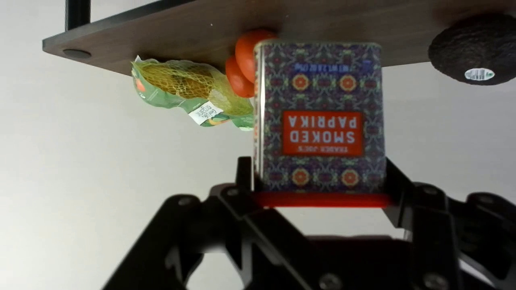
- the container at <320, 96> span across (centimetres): 6
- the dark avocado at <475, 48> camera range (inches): 11
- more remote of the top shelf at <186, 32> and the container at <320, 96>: top shelf
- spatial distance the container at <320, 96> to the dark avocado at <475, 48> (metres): 0.24
